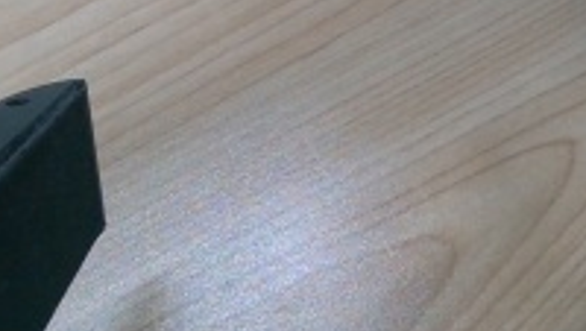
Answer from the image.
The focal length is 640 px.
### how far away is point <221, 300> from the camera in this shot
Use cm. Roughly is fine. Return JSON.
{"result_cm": 12}

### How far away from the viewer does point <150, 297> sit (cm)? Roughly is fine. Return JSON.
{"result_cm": 12}

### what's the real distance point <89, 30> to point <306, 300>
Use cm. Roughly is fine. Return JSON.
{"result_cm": 8}

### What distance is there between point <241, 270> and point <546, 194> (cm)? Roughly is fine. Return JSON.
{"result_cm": 7}

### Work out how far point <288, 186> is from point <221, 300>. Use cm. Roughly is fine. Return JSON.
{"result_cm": 3}

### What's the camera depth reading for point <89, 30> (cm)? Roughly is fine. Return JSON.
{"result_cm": 15}

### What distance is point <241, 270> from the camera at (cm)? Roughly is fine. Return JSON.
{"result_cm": 13}

